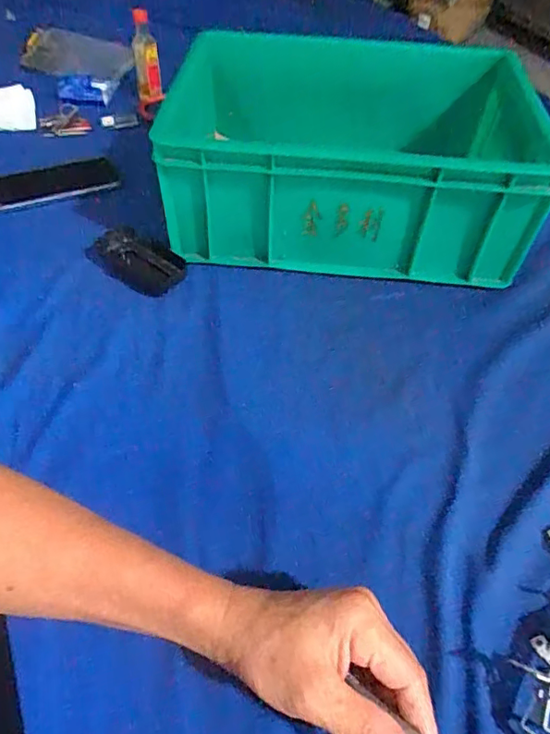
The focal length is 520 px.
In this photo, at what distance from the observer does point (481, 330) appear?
54.7cm

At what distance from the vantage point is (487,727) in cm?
31.6

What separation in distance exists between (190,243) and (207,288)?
0.205ft

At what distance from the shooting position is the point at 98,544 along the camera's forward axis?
0.310 m

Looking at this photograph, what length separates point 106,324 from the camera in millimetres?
533

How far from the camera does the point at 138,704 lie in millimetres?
314

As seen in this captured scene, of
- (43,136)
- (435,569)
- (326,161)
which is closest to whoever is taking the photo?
(435,569)

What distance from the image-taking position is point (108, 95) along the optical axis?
2.872 feet

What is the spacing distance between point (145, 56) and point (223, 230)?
0.482 meters

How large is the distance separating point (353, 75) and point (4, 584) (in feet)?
2.390

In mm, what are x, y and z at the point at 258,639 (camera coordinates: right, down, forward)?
(-9, 153, 286)

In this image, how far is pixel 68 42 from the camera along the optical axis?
3.054ft

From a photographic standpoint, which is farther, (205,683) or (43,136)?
(43,136)

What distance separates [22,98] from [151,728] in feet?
2.816

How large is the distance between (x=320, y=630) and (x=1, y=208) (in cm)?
62.8

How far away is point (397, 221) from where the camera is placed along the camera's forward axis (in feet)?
1.797

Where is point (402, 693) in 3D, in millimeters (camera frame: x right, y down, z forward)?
(67, 172, 267)

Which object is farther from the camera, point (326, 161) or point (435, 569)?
point (326, 161)

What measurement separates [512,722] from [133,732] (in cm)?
23.5

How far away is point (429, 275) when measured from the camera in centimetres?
58.9

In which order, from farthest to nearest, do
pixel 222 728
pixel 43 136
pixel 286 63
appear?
pixel 43 136, pixel 286 63, pixel 222 728

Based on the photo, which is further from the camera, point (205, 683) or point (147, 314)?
point (147, 314)

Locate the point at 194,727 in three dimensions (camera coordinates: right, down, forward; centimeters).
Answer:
(-5.0, 22.1, 30.9)
